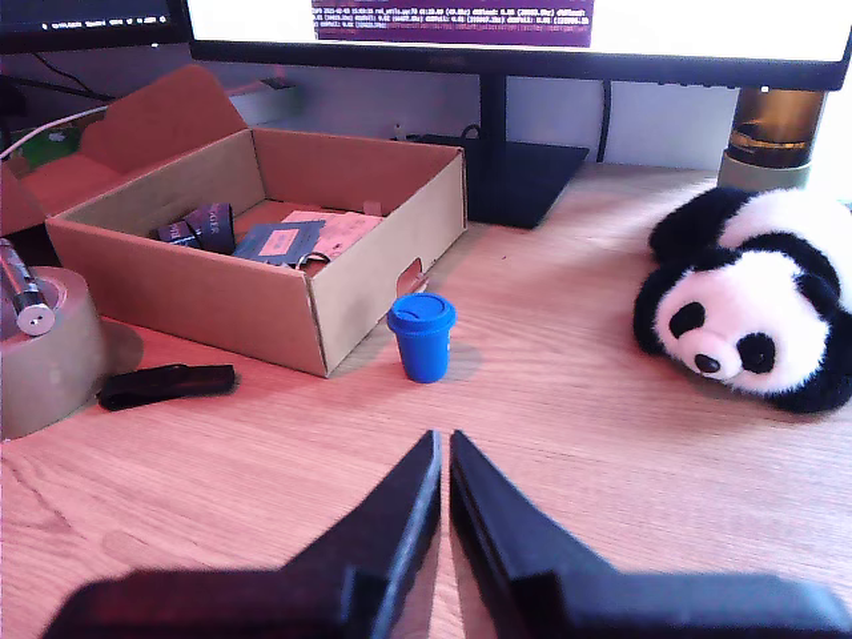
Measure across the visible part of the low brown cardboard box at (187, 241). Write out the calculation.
True span ~ 24.6 cm
Edges: (46, 227), (430, 265)
Apparent span = sqrt((430 - 46)**2 + (265 - 227)**2) = 386 px
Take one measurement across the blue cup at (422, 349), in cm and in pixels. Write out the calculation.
True span ~ 4.9 cm
Edges: (422, 293), (422, 382)
Apparent span = 382 - 293 = 89 px
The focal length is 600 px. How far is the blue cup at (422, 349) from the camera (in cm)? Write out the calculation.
Depth = focal length * true span / apparent span = 600 * 4.9 / 89 = 33.0 cm
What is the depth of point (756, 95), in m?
0.443
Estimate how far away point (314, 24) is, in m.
0.516
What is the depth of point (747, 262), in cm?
29.7
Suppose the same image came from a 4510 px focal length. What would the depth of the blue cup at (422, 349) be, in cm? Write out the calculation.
Depth = focal length * true span / apparent span = 4510 * 4.9 / 89 = 248.3 cm
